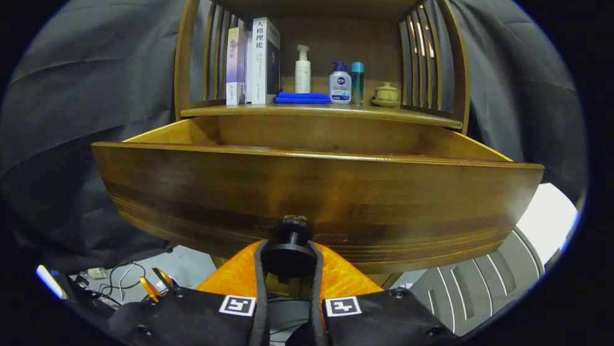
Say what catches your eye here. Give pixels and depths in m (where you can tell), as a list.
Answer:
- black round knob (291, 251)
- white-and-blue bottle (340, 84): 0.487 m
- wooden drawer (319, 195): 0.143 m
- folded blue cloth (302, 97): 0.463 m
- small lidded jar (387, 94): 0.495 m
- white pump bottle (302, 69): 0.483 m

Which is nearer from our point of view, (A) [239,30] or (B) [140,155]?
(B) [140,155]

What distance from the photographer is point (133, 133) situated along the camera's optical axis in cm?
60.2

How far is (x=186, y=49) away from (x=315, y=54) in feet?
1.338

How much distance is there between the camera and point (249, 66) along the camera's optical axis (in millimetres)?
428

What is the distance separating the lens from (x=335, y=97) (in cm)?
50.5

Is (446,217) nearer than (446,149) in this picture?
Yes

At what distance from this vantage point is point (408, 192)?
0.451 ft

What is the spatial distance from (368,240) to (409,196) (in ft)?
0.179

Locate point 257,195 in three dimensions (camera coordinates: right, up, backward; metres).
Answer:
(-0.037, -0.020, -0.146)

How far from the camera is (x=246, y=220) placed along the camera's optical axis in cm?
15.6

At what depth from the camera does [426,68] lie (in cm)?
36.6

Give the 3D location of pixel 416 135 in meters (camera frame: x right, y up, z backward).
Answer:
(0.242, 0.090, -0.395)

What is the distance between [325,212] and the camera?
14.8cm

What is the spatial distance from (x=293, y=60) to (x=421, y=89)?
1.330ft

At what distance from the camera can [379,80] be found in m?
0.559

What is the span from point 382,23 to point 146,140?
0.762 meters

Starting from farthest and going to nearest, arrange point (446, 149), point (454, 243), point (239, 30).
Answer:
1. point (239, 30)
2. point (446, 149)
3. point (454, 243)
